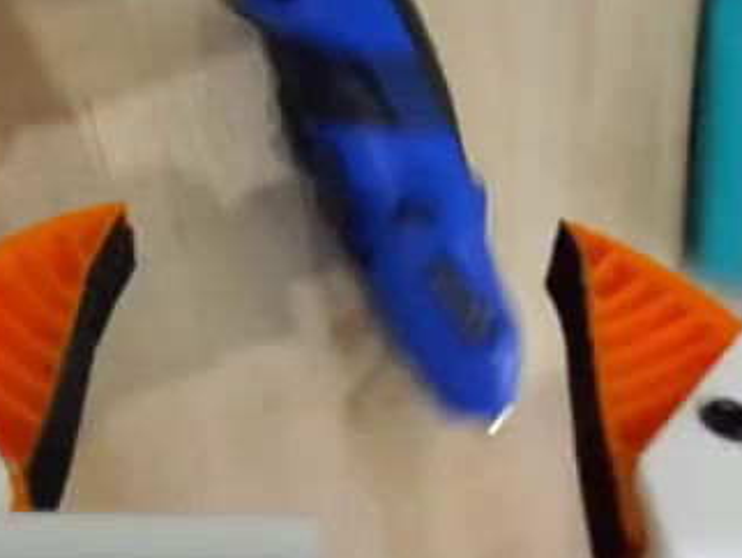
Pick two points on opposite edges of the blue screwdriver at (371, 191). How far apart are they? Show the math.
True size ≈ 5.1 cm
Endpoints: (322, 213), (464, 152)
Size in the image = √((464 − 322)² + (213 − 152)²) = 155 px
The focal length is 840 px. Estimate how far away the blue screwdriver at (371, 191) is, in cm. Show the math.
Distance = focal length × true size / size in the image = 840 × 5.1 / 155 = 27.6 cm
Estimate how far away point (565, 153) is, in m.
0.361
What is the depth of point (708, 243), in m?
0.414
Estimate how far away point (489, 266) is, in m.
0.292
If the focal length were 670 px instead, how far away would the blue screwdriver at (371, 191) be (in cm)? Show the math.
Distance = focal length × true size / size in the image = 670 × 5.1 / 155 = 22.0 cm
